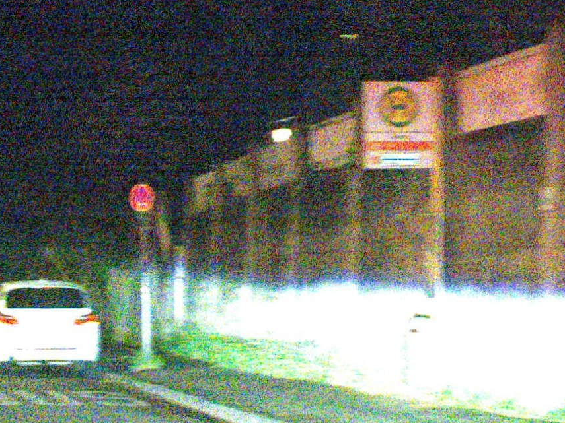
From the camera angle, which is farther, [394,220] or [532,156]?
[394,220]

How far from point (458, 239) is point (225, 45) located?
107ft

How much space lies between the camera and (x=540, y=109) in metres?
22.2

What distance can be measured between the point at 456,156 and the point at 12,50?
126 ft

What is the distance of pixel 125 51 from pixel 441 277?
106ft

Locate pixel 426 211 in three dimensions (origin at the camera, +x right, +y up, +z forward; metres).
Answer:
(1.64, 0.00, 25.74)

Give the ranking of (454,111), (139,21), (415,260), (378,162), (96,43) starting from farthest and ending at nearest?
1. (96,43)
2. (139,21)
3. (378,162)
4. (415,260)
5. (454,111)

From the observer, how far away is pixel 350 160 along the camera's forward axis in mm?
30302

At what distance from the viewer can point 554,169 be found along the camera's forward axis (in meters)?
21.3

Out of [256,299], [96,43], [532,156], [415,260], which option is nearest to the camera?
[532,156]

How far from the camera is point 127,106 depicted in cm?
5412

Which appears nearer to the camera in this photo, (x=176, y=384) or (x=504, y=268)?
(x=504, y=268)

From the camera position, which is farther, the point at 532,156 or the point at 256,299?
the point at 256,299

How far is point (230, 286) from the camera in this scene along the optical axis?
39.5 m

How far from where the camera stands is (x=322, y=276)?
31.2 meters

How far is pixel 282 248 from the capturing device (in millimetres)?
34204

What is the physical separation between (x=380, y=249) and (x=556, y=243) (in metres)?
6.90

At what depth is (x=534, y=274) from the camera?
21804mm

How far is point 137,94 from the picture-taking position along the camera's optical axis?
54161 millimetres

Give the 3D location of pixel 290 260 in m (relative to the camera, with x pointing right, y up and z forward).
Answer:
(0.12, -0.72, 33.65)

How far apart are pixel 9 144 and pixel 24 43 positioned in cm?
895

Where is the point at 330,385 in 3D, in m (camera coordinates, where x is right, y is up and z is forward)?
(0.57, -2.06, 27.01)

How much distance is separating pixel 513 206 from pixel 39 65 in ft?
128
